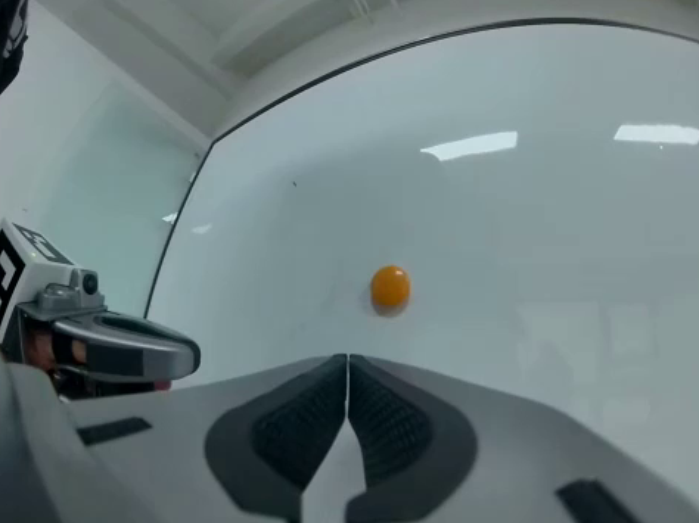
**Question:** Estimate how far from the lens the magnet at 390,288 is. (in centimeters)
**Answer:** 15.7 centimeters.

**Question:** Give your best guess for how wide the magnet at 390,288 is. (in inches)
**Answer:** 1.1 inches.

